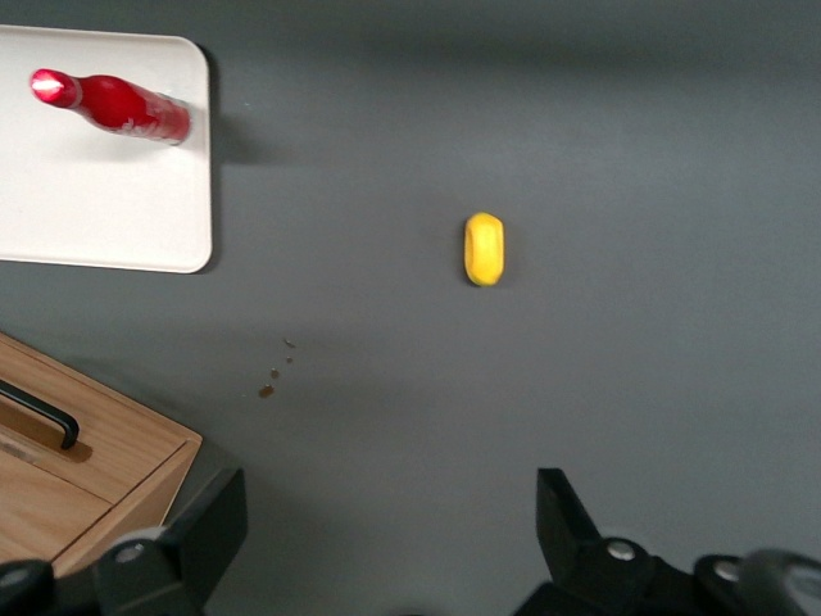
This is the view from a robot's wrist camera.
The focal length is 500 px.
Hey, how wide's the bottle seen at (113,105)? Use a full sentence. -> The span of the bottle seen at (113,105) from edge to edge is 2.0 inches.
